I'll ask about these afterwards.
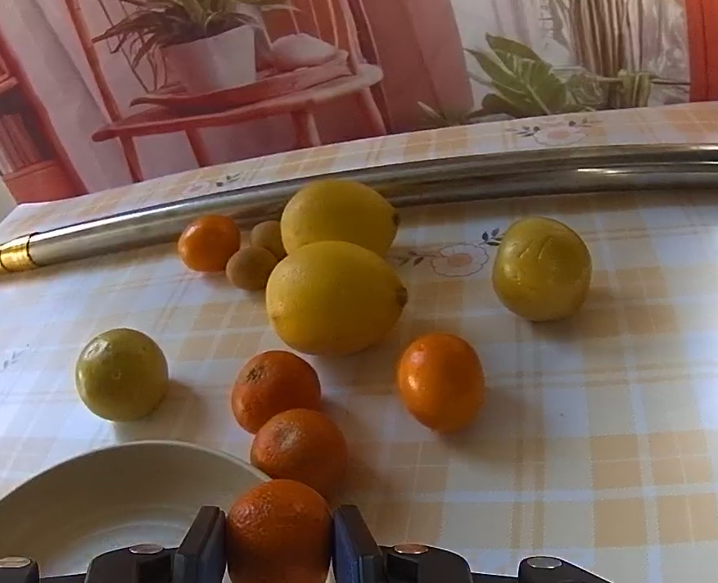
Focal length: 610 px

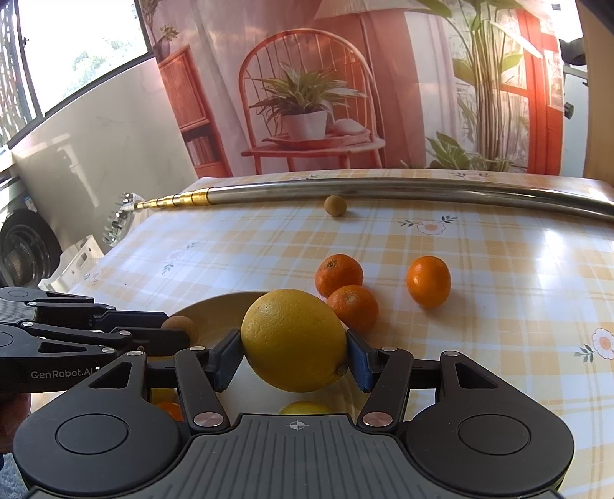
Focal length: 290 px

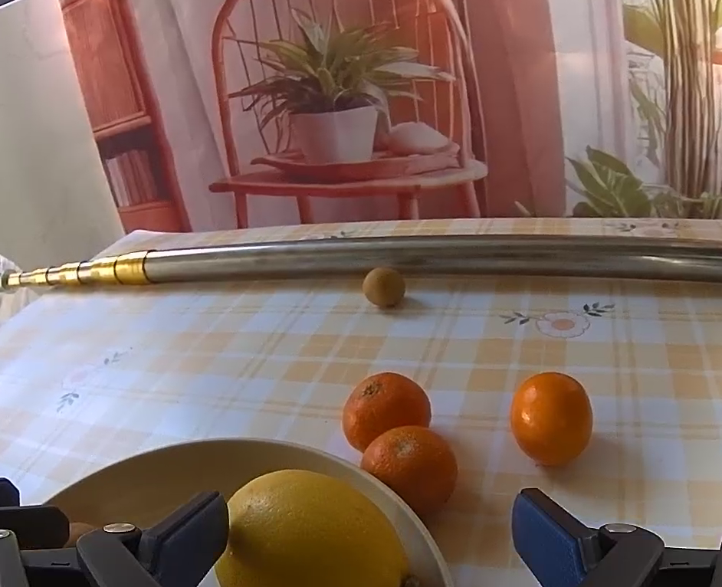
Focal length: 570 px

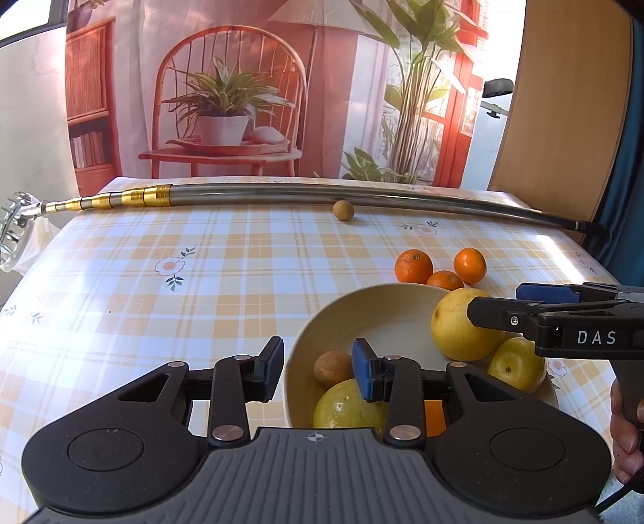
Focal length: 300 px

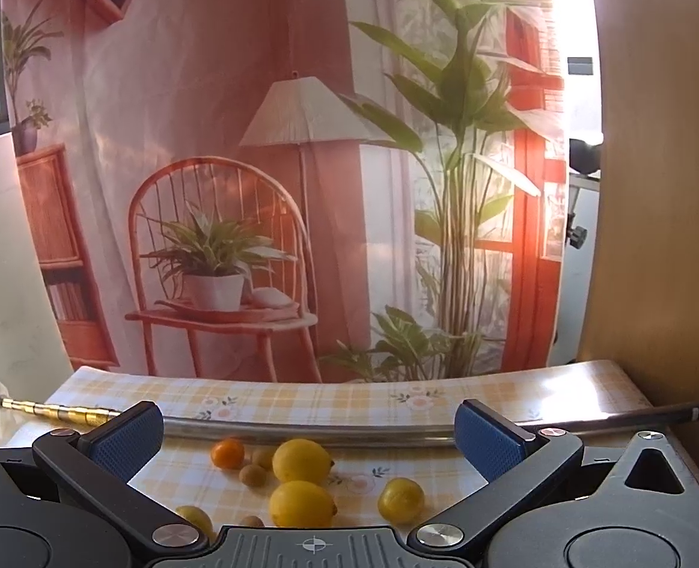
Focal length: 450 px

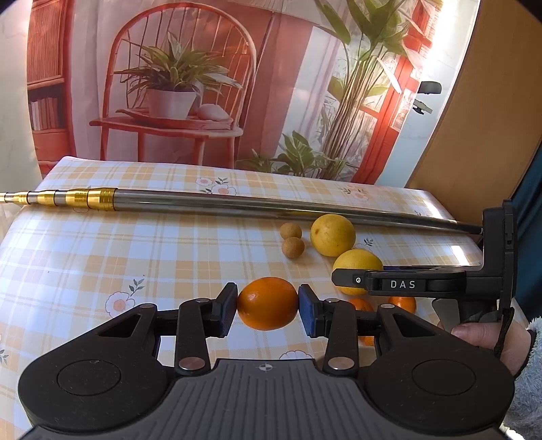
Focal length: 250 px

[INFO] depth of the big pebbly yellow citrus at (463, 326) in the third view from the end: 18.5 cm
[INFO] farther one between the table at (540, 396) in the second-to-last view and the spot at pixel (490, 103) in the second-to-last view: the spot at pixel (490, 103) in the second-to-last view
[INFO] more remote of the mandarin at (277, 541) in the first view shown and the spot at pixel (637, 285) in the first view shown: the spot at pixel (637, 285) in the first view shown
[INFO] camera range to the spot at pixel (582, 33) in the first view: 65.9 cm
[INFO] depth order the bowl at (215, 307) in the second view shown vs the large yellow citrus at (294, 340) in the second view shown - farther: the bowl
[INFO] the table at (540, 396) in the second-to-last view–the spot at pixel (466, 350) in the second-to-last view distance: 32.3 cm
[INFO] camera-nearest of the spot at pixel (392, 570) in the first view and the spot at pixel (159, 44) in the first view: the spot at pixel (392, 570) in the first view
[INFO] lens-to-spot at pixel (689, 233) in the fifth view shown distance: 49.7 cm
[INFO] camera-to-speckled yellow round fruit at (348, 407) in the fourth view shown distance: 13.1 cm
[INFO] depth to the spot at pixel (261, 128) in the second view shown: 81.7 cm
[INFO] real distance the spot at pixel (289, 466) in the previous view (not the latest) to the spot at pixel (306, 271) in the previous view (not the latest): 50.9 cm
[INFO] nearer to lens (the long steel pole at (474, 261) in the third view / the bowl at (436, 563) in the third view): the bowl
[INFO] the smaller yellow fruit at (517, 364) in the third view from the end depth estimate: 16.3 cm
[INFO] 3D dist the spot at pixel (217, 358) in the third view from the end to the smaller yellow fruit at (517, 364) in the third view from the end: 21.0 cm
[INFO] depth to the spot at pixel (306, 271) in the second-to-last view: 90.2 cm
